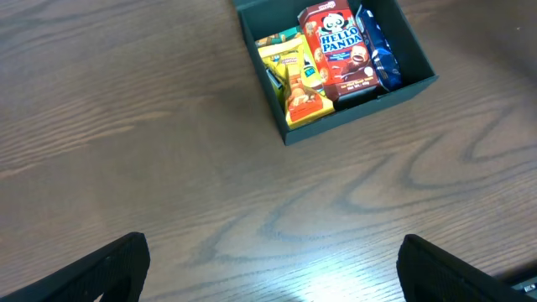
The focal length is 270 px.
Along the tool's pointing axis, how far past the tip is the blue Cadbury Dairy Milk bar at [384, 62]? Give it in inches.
Roughly 12.8 inches.
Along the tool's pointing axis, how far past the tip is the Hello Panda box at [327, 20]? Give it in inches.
Roughly 14.0 inches.
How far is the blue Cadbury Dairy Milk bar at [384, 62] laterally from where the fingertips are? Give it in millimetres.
Right: 159 millimetres.
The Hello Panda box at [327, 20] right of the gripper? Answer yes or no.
Yes.
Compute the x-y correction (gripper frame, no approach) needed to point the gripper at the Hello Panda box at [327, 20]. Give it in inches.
Right: 3.1 inches, then up: 2.7 inches.
